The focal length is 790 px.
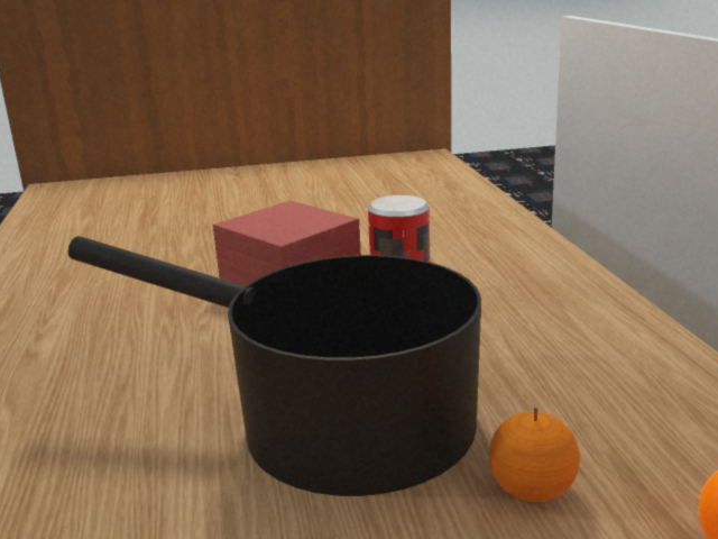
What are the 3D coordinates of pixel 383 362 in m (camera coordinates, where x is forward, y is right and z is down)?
(0.541, 0.017, 0.063)

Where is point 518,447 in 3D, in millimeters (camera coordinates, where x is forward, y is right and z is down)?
(542, 110, 123)

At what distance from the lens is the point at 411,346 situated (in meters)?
0.738

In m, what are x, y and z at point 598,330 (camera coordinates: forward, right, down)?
(0.811, 0.249, 0.064)

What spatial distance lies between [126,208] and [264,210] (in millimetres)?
424

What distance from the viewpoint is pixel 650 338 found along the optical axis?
0.789 m

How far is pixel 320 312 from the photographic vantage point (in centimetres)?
73.3

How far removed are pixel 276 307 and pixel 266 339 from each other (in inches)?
1.17

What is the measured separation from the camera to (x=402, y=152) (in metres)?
1.572

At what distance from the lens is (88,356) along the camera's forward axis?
81.6 centimetres

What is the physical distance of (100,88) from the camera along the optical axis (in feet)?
4.673

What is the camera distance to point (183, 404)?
71.8 centimetres

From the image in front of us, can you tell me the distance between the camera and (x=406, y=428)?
56.8 cm

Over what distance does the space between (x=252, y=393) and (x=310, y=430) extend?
0.055 m

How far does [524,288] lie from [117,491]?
512 millimetres

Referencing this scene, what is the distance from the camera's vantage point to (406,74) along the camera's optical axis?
151.8cm
